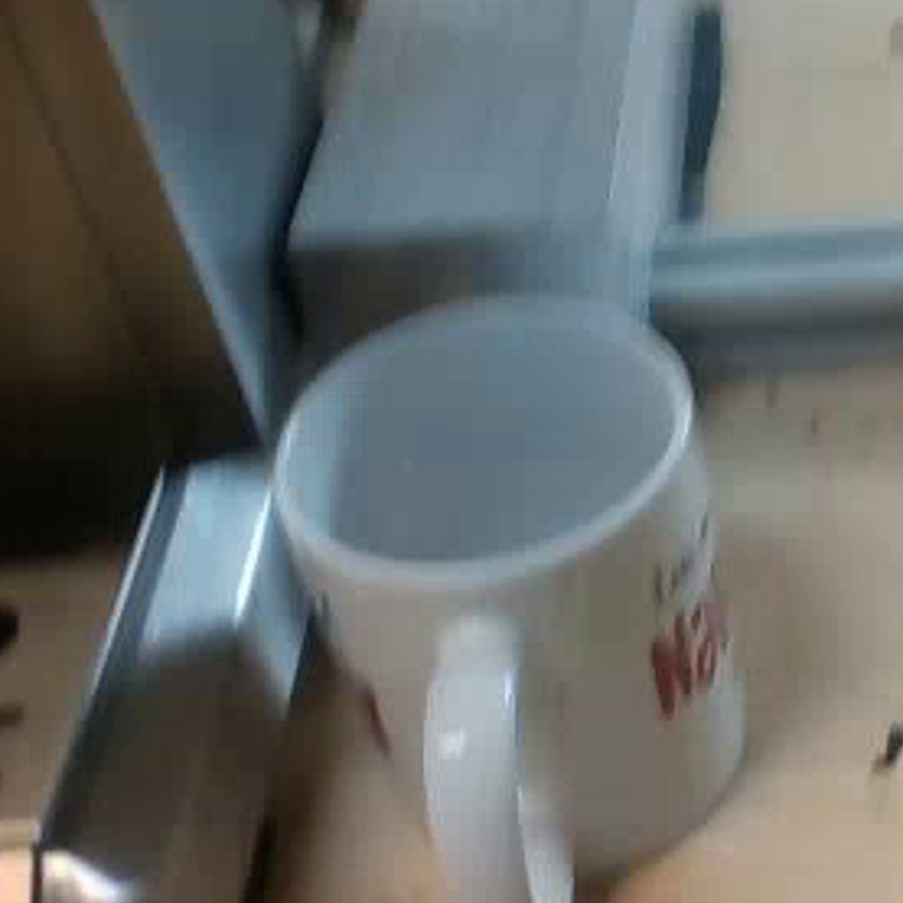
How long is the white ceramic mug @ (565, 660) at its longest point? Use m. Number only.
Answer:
0.120
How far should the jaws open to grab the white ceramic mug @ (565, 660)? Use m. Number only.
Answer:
0.070
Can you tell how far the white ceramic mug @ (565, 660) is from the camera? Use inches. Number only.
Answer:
14.4
